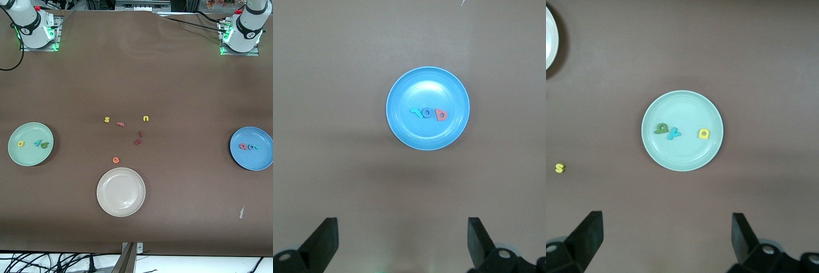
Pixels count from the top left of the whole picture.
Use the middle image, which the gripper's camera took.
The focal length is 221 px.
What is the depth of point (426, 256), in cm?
63.5
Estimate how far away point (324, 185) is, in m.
0.574
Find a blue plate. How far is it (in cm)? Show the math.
Position in the image: (405, 128)
Endpoints: (385, 108), (470, 108)
Size in the image = 470 - 385 = 85 px
Real size ~ 20.0 cm
Distance = focal length * real size / size in the image = 221 * 20.0 / 85 = 52.0 cm
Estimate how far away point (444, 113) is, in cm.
54.1
